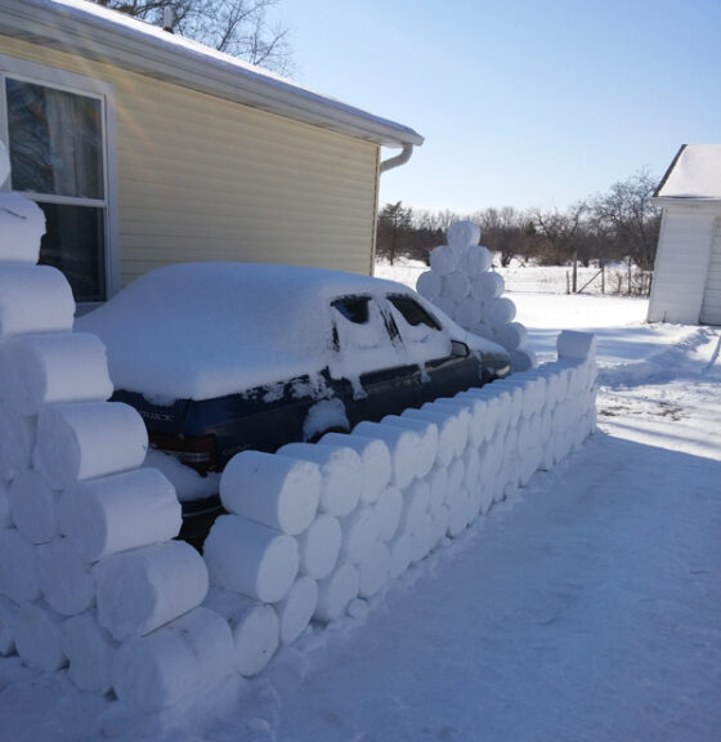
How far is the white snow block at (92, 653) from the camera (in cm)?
231.1
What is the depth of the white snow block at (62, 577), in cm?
232.0
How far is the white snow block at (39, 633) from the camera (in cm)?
243.9
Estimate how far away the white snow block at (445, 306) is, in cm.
712.5
